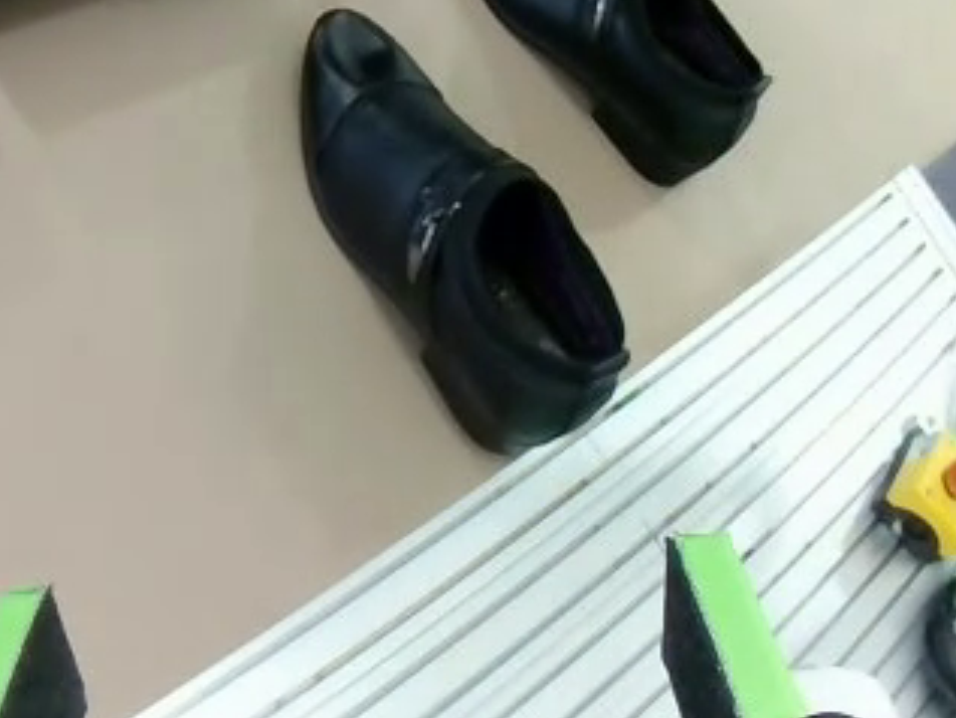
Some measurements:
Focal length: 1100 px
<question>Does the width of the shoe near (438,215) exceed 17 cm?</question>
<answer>no</answer>
